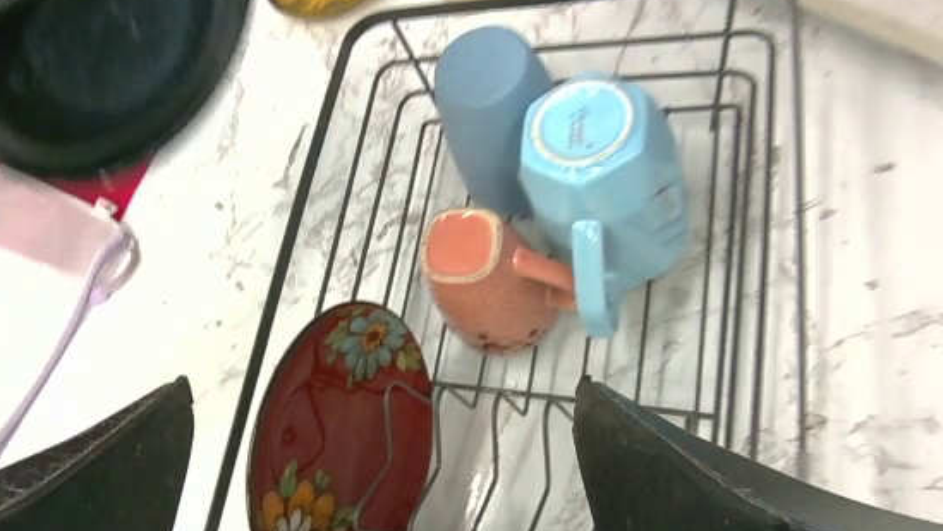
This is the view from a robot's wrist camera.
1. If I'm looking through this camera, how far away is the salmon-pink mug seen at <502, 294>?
34.9 cm.
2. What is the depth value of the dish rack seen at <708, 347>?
38.1 cm.
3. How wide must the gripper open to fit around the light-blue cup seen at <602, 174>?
7.0 cm.
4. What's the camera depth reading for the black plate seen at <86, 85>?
26.6 cm.
